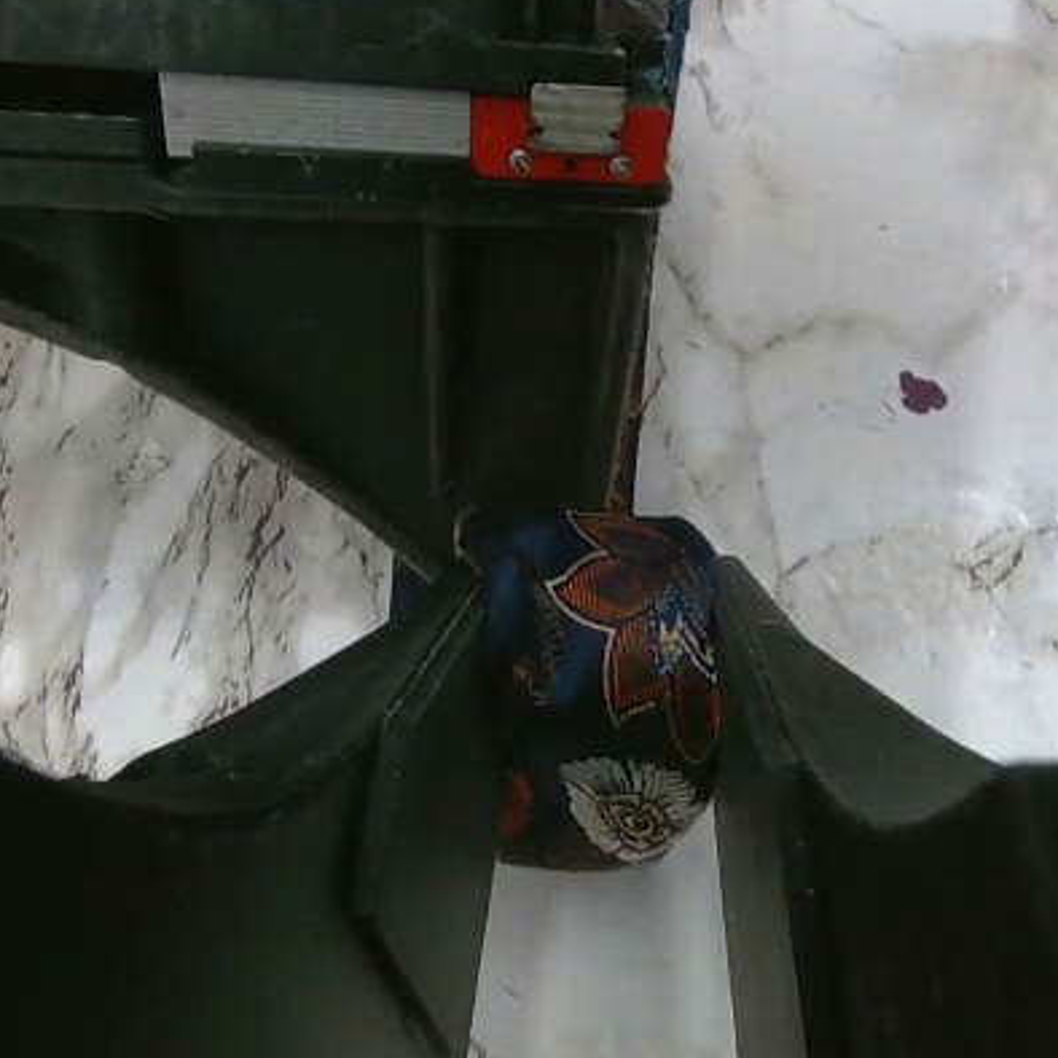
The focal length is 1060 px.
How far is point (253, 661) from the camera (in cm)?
17.8
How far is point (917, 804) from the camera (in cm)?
6.4
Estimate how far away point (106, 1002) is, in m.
0.053
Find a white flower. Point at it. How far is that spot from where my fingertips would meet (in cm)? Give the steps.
Where the fingertips would meet: pixel (603, 583), depth ≈ 14.9 cm
White flower: pixel (632, 806), depth ≈ 13.0 cm
Forward = object depth - fingertip depth = 13.0 - 14.9 = -1.9 cm
Right of the fingertips ≈ 0.4 cm
Down from the fingertips ≈ 2.5 cm
Distance = √(forward² + right² + down²) = √((-1.9)² + 0.4² + 2.5²) = 3.2 cm
